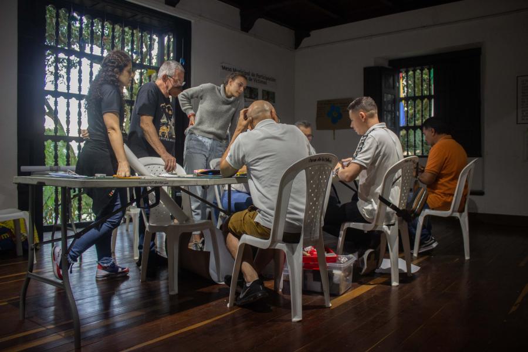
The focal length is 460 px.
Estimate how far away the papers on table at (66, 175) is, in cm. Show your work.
Edges: (48, 173), (87, 177)
Physical span: about 20.6 cm
Span in pixels = sqrt((87 - 48)^2 + (177 - 173)^2) = 39 px
Depth = focal length * physical span / span in pixels = 460 * 20.6 / 39 = 243.0 cm
